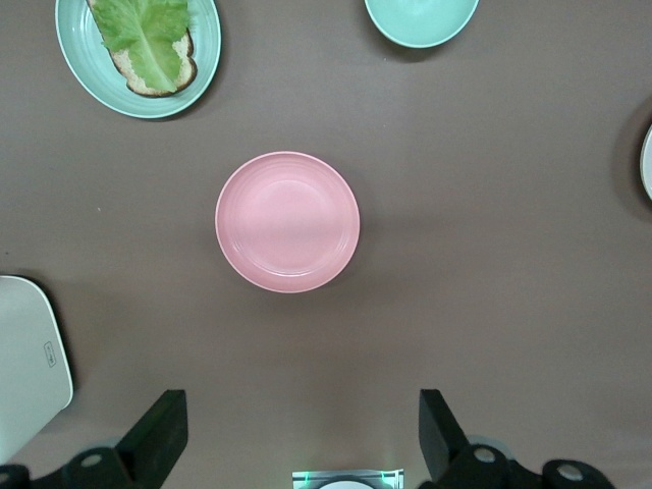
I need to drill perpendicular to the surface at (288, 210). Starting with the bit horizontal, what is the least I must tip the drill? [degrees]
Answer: 90
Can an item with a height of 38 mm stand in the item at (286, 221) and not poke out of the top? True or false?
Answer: false
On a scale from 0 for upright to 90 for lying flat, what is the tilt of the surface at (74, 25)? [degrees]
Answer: 69
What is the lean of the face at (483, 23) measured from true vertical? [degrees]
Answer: 90
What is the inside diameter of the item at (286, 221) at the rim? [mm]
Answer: 185
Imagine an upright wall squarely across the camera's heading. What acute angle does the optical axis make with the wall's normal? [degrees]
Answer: 75
